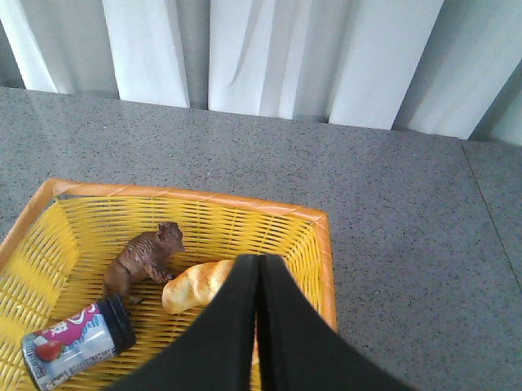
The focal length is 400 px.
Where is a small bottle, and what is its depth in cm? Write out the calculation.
Pixel: (99, 333)
Endpoints: (66, 319), (89, 366)
Span in pixels = sqrt((89 - 66)^2 + (366 - 319)^2) = 52 px
Real span: about 4.2 cm
Distance from the camera = focal length * real span / span in pixels = 400 * 4.2 / 52 = 32.3 cm
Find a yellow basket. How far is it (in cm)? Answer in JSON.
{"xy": [75, 226], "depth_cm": 40.8}
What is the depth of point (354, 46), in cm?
50.5
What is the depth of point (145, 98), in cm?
59.0
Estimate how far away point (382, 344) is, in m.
0.398
